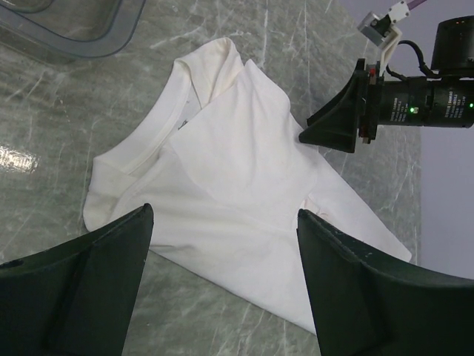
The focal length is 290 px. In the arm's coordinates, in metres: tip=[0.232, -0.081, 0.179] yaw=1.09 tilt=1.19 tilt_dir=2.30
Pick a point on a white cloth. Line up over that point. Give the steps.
White cloth: pixel (223, 170)
Going straight down, the gripper lands at: (115, 220)
Gap right in the picture ≈ 0.126 m
Gap up in the picture ≈ 0.066 m
Picture right, in the arm's axes = (cos(yaw), sin(yaw)) = (cos(1.09), sin(1.09)) = (0.462, 0.887)
Picture up, in the arm's axes = (-sin(yaw), cos(yaw)) = (-0.887, 0.462)
Move = gap right × picture right + gap up × picture up = 0.126 × (0.462, 0.887) + 0.066 × (-0.887, 0.462) = (0.000, 0.142) m
New position = tip + move = (0.232, -0.081) + (0.000, 0.142) = (0.232, 0.061) m
Length of the move = √(0.000² + 0.142²) = 0.142 m
Lined up already (within 0.02 m)? 0.142 ≥ 0.02, so no
